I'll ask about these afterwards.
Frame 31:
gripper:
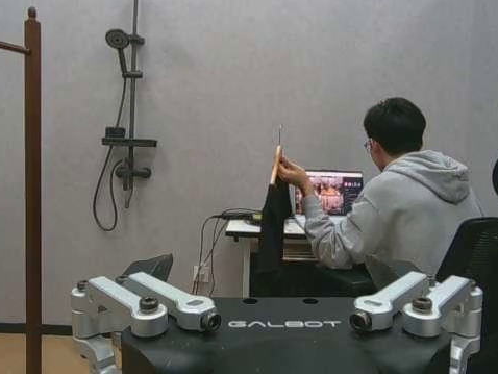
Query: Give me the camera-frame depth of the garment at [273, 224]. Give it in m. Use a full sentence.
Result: The distance from the camera to the garment at [273, 224] is 1.19 meters.
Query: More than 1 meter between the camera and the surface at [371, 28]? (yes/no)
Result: Yes
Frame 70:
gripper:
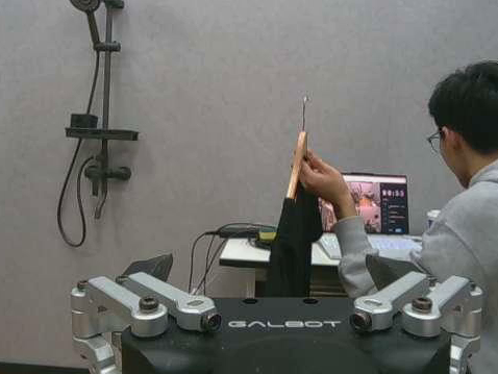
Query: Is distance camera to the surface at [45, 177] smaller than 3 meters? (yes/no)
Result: Yes
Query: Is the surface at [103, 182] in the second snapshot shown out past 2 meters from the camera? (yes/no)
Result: No
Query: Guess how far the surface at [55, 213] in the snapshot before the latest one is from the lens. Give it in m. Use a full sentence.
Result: The photo places the surface at [55, 213] in the snapshot before the latest one at a depth of 2.29 meters.
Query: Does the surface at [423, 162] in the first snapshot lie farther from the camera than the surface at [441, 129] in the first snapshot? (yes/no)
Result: No
